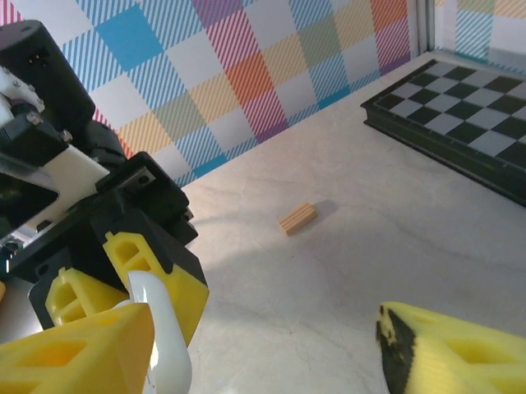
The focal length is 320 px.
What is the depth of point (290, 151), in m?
0.669
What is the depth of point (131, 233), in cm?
15.7
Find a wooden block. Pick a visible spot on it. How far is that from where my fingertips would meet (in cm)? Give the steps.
Where the fingertips would meet: at (264, 319), depth ≈ 9.3 cm
Wooden block: at (297, 218), depth ≈ 51.6 cm
Forward = object depth - fingertip depth = 51.6 - 9.3 = 42.3 cm
Right of the fingertips ≈ 5.9 cm
Down from the fingertips ≈ -0.2 cm
Straight-line distance = sqrt(forward^2 + right^2 + down^2) = sqrt(42.3^2 + 5.9^2 + (-0.2)^2) = 42.7 cm
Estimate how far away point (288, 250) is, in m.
0.498
